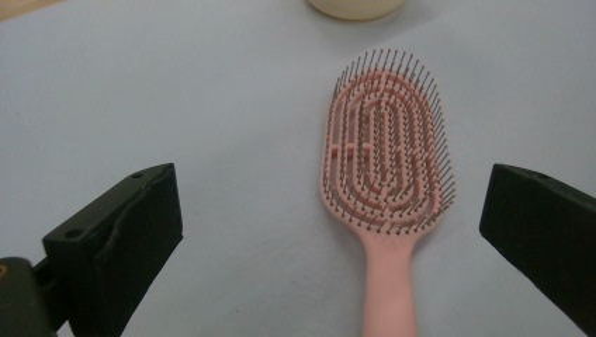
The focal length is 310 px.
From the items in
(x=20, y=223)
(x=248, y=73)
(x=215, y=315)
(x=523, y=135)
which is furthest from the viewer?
(x=248, y=73)

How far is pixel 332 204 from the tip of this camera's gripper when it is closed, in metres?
0.058

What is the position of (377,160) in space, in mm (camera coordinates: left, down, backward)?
(-48, -4, -181)

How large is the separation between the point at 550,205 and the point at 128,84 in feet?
0.873

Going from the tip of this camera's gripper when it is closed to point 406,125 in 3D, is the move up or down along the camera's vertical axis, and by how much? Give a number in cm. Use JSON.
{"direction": "up", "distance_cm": 3.4}

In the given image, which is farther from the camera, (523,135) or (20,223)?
(523,135)

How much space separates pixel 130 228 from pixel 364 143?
0.482ft

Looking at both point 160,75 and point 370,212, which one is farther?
point 160,75

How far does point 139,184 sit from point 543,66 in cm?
29.1

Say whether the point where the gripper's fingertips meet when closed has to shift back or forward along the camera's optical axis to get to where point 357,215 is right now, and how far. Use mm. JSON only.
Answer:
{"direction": "forward", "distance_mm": 47}

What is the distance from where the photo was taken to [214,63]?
0.249m

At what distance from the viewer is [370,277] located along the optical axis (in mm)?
141

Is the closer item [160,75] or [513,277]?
[513,277]

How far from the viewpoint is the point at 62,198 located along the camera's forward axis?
0.188 metres

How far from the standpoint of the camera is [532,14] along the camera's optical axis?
266 mm

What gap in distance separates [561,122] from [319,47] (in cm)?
18.3

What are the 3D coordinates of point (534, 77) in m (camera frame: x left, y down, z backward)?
(-0.180, -0.068, -0.228)

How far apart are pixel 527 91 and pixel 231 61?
0.745 feet

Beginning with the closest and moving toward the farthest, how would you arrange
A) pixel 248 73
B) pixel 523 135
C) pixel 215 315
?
pixel 215 315, pixel 523 135, pixel 248 73

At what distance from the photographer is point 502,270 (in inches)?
6.28

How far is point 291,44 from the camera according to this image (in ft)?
0.843

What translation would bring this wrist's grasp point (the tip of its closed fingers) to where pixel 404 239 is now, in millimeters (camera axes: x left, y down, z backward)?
(-42, 28, -36)

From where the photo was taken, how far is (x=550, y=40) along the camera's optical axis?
0.815ft

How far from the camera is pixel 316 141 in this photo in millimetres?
206

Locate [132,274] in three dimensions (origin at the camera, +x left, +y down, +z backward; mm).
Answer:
(37, 24, -69)

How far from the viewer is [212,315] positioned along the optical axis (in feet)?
0.503

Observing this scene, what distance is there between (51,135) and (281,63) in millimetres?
177
